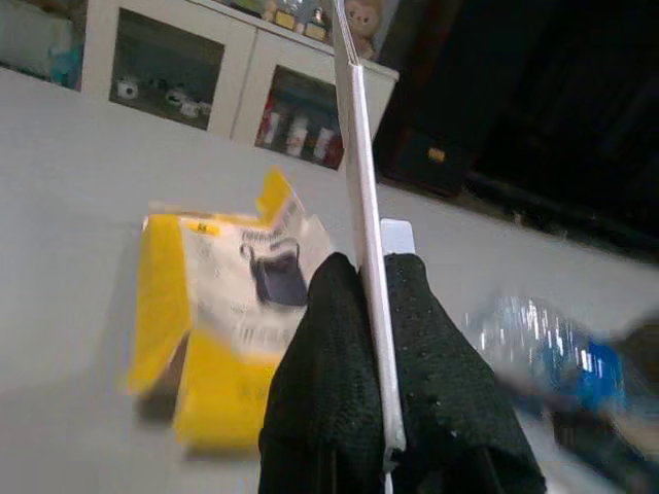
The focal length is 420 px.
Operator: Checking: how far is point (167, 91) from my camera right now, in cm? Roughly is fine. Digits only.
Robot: 112
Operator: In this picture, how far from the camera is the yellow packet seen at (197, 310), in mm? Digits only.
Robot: 199
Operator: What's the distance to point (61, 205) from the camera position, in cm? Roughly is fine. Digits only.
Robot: 31
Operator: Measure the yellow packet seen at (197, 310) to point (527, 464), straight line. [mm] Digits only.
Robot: 169
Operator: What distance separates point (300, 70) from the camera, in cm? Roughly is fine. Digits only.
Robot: 107
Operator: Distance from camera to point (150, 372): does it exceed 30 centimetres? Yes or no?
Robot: no
